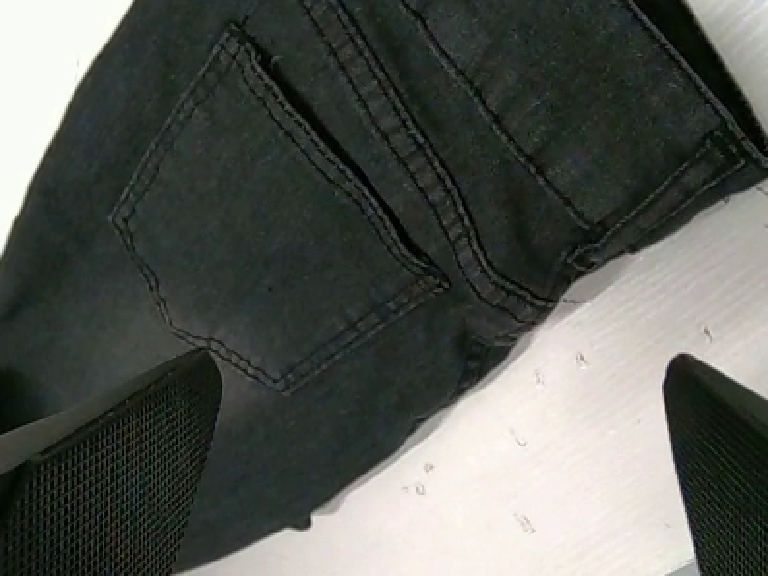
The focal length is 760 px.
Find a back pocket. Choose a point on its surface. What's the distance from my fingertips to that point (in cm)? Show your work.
Where the fingertips would meet: pixel (438, 364), depth ≈ 14.9 cm
Back pocket: pixel (289, 221), depth ≈ 28.4 cm
Ahead = object depth - fingertip depth = 28.4 - 14.9 = 13.5 cm
Right of the fingertips ≈ -6.2 cm
Down from the fingertips ≈ -3.9 cm
Distance = sqrt(ahead^2 + right^2 + down^2) = sqrt(13.5^2 + (-6.2)^2 + (-3.9)^2) = 15.4 cm
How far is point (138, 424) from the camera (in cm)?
11.4
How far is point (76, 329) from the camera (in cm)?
36.0
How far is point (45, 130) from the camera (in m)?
0.349
